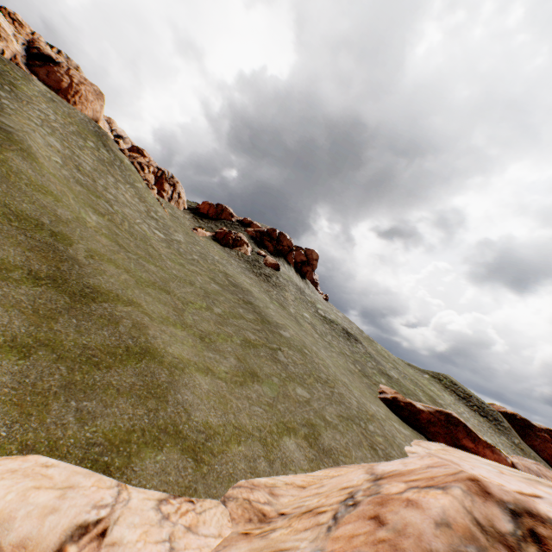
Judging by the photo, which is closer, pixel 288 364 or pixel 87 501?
pixel 87 501

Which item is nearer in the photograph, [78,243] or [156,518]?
[156,518]

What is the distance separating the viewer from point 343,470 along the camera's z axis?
33.0 feet

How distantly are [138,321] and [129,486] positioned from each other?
627cm

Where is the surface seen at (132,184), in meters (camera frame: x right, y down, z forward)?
(-16.32, -10.44, 31.38)

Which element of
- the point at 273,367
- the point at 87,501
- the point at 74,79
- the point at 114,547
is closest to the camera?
the point at 114,547

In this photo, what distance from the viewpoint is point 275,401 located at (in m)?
13.4

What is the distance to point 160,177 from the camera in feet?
152

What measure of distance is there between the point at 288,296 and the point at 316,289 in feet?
87.4

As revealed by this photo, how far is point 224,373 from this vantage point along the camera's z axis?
12.8 metres

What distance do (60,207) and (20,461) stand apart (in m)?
12.5

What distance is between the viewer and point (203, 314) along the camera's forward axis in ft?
56.5

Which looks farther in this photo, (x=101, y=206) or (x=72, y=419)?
(x=101, y=206)

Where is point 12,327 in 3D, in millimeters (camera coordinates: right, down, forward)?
(-7376, 1437, 7727)

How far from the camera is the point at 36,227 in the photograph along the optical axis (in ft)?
37.9

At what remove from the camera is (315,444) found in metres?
12.1

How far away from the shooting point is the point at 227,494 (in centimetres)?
740

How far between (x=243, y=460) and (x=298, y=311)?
27.4 metres

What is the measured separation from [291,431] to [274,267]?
3212cm

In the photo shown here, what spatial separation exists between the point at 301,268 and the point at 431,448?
4478 centimetres

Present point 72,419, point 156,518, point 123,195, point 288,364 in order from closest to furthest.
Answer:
point 156,518 → point 72,419 → point 288,364 → point 123,195

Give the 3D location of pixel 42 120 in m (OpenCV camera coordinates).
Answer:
(-19.76, -13.18, 23.38)

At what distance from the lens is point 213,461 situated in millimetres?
8078
